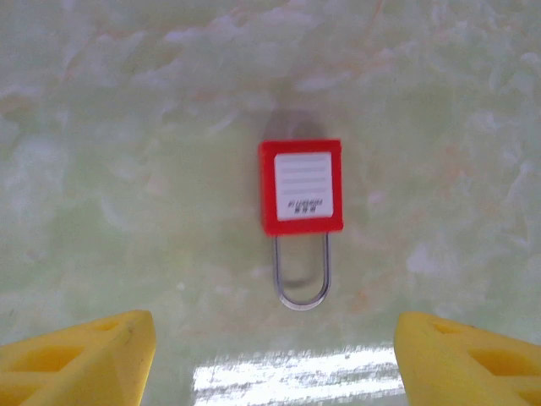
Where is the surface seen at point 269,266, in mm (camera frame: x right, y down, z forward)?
(-1, 34, 179)

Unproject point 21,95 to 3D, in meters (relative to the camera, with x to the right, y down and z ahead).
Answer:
(-0.116, -0.050, 0.153)

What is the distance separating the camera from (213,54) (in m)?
0.165

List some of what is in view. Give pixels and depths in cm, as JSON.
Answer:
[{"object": "red padlock", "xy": [302, 187], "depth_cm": 15.7}]

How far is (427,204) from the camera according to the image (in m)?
0.190

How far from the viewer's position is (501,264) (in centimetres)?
20.1

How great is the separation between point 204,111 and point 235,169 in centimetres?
3.3

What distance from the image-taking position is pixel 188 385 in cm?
17.8

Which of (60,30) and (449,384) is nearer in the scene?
(449,384)

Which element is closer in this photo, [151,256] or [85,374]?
[85,374]

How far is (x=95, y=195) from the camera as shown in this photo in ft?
0.532

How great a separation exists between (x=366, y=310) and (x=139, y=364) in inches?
5.48

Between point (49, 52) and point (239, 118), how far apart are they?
0.305 feet

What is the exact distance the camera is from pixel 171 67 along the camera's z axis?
16.2cm

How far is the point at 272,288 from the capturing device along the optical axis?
180 millimetres

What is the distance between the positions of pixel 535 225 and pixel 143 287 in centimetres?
23.2

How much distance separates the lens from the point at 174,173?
0.167 metres

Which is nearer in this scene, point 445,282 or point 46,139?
point 46,139
